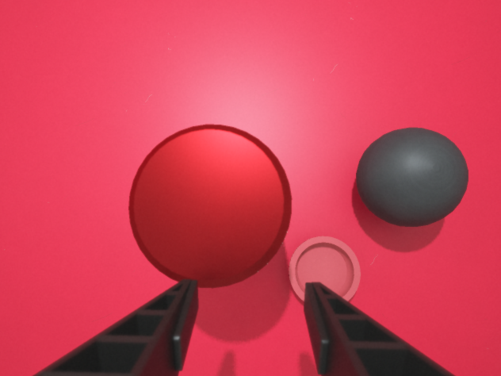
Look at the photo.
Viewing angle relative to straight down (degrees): 8°
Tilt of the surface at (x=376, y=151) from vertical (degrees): 25°
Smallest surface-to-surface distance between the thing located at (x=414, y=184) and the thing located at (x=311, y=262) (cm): 2.9 cm
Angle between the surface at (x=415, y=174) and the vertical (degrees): 68°
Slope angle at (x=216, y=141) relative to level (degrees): 0°
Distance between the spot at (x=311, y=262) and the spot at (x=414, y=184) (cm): 9.3 cm
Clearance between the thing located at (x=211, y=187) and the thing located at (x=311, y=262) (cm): 1.9 cm
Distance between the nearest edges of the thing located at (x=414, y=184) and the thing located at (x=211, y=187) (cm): 5.5 cm
